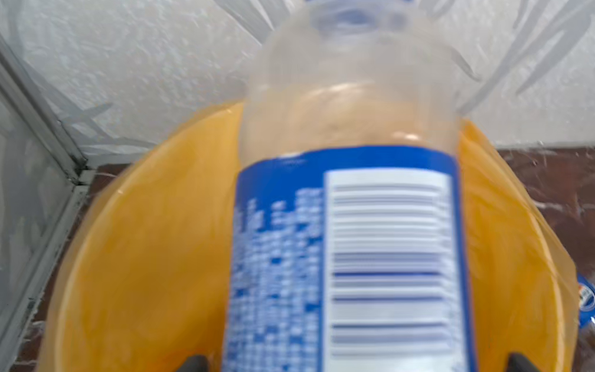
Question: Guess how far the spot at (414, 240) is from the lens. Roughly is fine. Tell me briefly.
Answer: Depth: 3 inches.

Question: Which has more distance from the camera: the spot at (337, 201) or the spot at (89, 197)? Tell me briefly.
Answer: The spot at (89, 197) is further away.

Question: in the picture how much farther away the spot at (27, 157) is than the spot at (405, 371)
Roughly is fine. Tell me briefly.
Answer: Roughly 23 inches farther from the camera.

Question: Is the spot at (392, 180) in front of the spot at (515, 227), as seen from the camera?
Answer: Yes.

